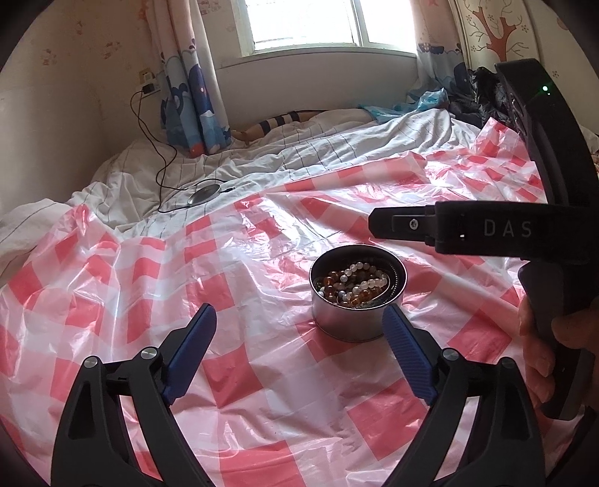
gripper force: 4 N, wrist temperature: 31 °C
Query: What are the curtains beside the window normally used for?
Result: They are normally used to block out light and give privacy.
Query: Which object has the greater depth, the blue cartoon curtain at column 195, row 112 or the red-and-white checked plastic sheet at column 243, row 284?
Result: The blue cartoon curtain.
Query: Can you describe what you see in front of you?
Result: A checked plastic sheet is spread over a bed with a metal container of beads on it, near a curtained window, while a hand holds a black device marked DAS on the right.
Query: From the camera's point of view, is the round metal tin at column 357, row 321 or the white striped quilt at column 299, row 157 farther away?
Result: The white striped quilt.
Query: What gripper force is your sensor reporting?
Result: My gripper force reads 4 N.
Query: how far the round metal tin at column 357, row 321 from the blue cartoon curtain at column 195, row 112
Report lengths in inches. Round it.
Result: 35 inches.
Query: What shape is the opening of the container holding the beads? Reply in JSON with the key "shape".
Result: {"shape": "round"}
